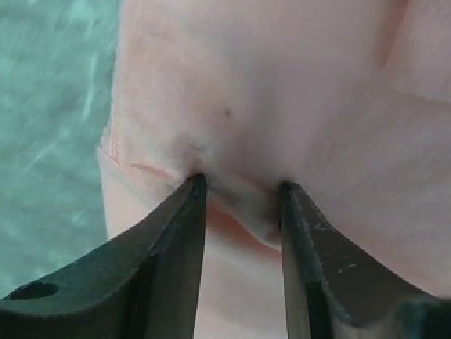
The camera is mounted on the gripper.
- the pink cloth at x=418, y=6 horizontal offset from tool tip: 0.04 meters to the right.
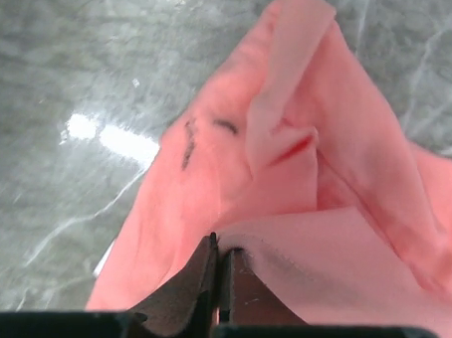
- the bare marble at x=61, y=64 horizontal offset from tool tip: 0.08 meters to the left.
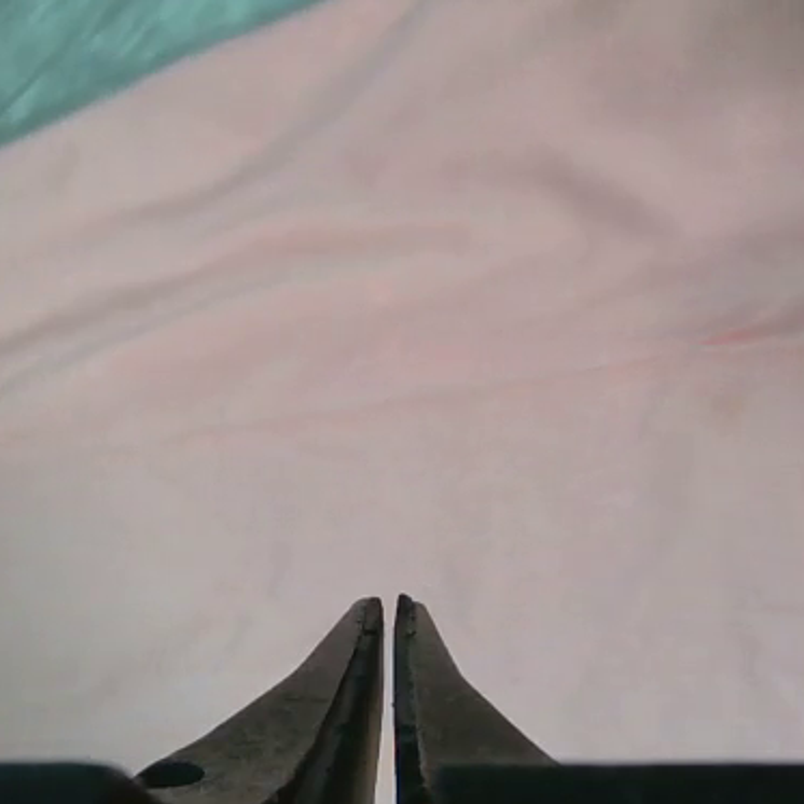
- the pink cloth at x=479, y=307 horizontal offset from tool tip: 0.02 meters to the right.
